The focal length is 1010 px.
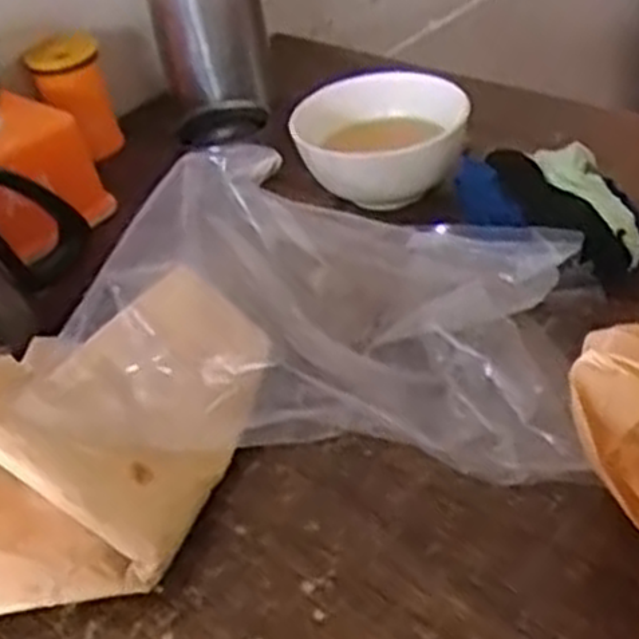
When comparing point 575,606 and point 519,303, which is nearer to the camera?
point 575,606

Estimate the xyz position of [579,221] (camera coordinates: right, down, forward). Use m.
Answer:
(0.138, -0.052, 0.530)

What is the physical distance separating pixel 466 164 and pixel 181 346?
0.658ft

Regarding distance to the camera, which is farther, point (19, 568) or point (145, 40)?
point (145, 40)

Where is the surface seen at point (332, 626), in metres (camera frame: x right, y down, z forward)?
(0.005, 0.118, 0.396)

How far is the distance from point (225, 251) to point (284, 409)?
0.260 ft

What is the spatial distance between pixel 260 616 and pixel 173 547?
48 mm

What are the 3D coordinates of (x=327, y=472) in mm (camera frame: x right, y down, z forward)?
(4, 69, 461)

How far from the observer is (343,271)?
505mm

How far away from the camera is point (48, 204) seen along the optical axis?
1.897ft

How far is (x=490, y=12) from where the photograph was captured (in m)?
1.115

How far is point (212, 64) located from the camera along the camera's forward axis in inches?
28.21

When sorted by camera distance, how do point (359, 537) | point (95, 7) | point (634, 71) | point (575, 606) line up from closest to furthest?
point (575, 606)
point (359, 537)
point (95, 7)
point (634, 71)

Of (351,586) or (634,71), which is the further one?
(634,71)

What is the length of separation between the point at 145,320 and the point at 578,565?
22.3 centimetres

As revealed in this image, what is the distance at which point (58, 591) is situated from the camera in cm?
41.8

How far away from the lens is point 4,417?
0.432m

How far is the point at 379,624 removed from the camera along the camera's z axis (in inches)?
15.42

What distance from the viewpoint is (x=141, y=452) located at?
1.432 ft

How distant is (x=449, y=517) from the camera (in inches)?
16.94

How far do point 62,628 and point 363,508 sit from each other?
0.130 metres

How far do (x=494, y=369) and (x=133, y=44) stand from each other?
0.436 meters

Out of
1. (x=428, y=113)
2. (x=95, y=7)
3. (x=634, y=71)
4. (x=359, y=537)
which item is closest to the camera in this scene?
(x=359, y=537)
